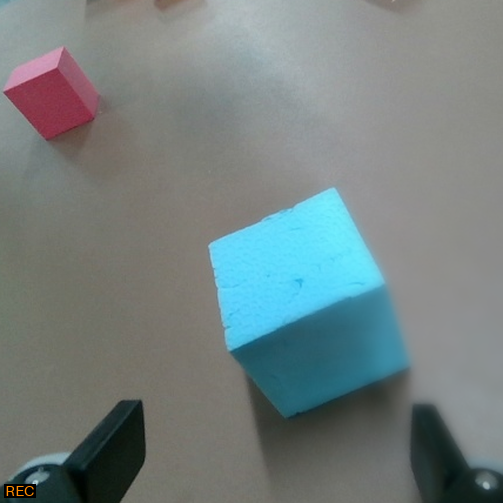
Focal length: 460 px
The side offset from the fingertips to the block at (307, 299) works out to 0.9cm to the right.
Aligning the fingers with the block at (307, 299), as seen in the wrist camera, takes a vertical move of 4.1cm up.
